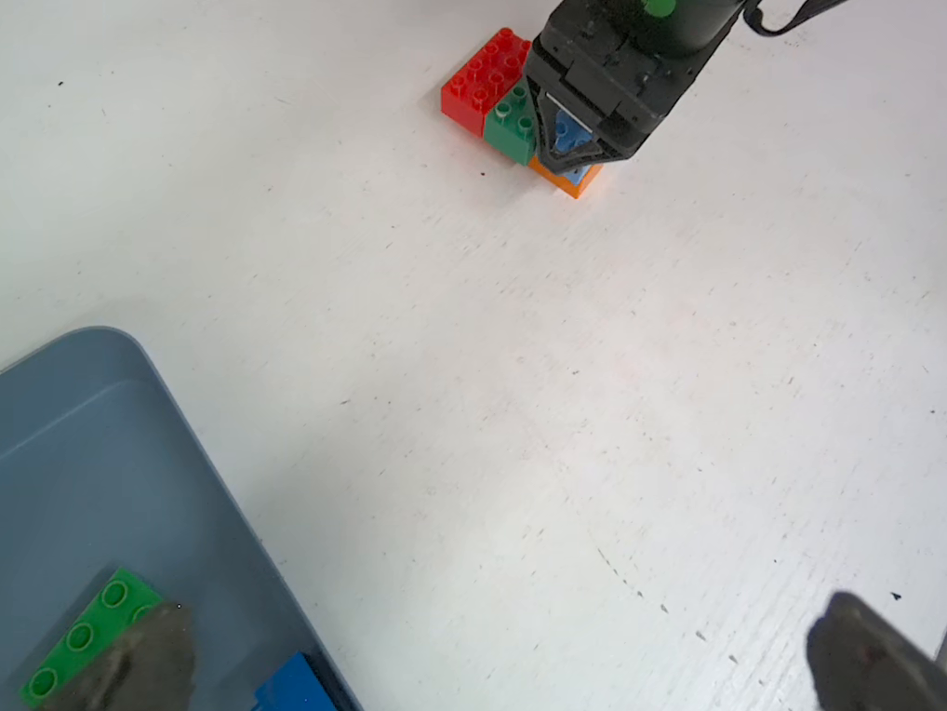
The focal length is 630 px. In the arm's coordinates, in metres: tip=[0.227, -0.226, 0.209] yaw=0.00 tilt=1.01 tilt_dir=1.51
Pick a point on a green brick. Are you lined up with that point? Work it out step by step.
Green brick: at (119, 596)
Going straight down, the gripper lands at: (464, 655)
Gap right in the picture: about -0.138 m
Gap up in the picture: about 0.018 m
Picture right, in the arm's axes = (cos(yaw), sin(yaw)) = (cos(0.00), sin(0.00)) = (1.000, 0.000)
Picture up, in the arm's axes = (-sin(yaw), cos(yaw)) = (0.000, 1.000)
Move = gap right * picture right + gap up * picture up = -0.138 * (1.000, 0.000) + 0.018 * (0.000, 1.000) = (-0.138, 0.018) m
Goal = tip + move = (0.227, -0.226) + (-0.138, 0.018) = (0.089, -0.208) m
Distance to move = sqrt((-0.138)^2 + 0.018^2) = 0.139 m
Lined up (within 0.02 m)? 0.139 >= 0.02, so no
